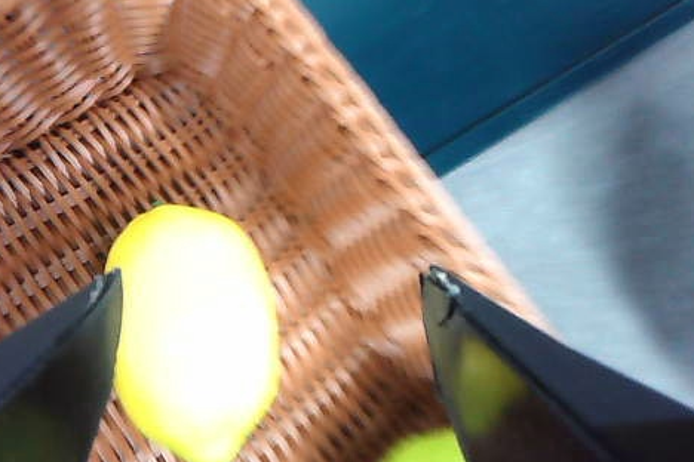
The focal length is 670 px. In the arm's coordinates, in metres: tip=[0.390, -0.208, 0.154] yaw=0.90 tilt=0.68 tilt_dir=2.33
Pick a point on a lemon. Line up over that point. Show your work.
Lemon: pixel (196, 280)
Going straight down, the gripper lands at: (238, 331)
Offset right in the image ≈ -0.016 m
Offset up in the image ≈ 0.013 m
Image right, in the arm's axes = (cos(yaw), sin(yaw)) = (cos(0.90), sin(0.90)) = (0.622, 0.783)
Image up, in the arm's axes = (-sin(yaw), cos(yaw)) = (-0.783, 0.622)
Move = offset right · image right + offset up · image up = -0.016 · (0.622, 0.783) + 0.013 · (-0.783, 0.622) = (-0.020, -0.004) m
Goal = tip + move = (0.390, -0.208) + (-0.020, -0.004) = (0.370, -0.212) m
Distance to move = √((-0.020)² + (-0.004)²) = 0.02040 m
Lined up to begin with (within 0.02 m)? 0.02040 ≥ 0.02, so no
